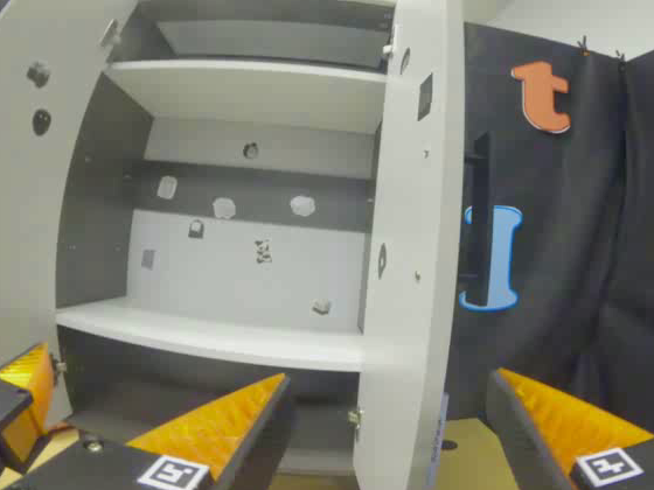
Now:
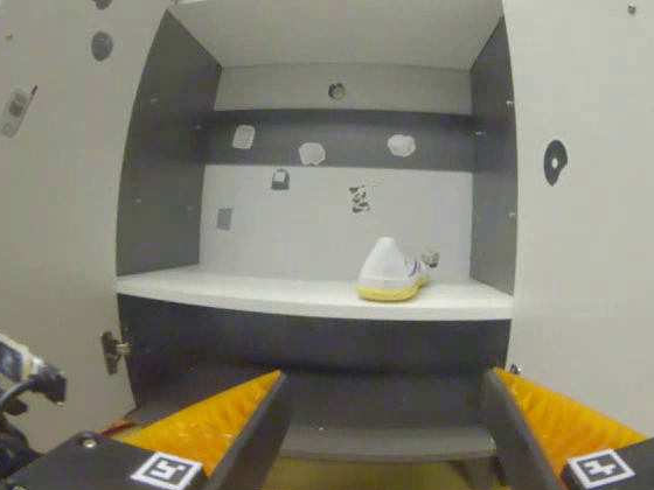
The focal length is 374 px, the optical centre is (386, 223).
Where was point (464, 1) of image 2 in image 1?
[358, 84]
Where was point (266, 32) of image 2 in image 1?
[190, 96]
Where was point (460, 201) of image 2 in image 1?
[351, 258]
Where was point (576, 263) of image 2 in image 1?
[381, 345]
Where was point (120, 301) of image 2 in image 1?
[59, 330]
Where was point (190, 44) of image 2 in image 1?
[124, 100]
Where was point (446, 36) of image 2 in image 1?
[348, 108]
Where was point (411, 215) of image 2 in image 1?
[307, 268]
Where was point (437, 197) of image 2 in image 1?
[331, 254]
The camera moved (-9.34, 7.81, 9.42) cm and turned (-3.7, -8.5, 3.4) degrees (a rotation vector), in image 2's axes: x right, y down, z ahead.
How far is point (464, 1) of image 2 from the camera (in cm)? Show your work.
Same point in image 1: (358, 84)
Lens distortion: too large to triangulate
Depth by eye ~ 45.1 cm
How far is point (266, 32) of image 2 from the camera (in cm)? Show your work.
Same point in image 1: (190, 96)
Lens distortion: too large to triangulate
Depth by eye ~ 54.4 cm
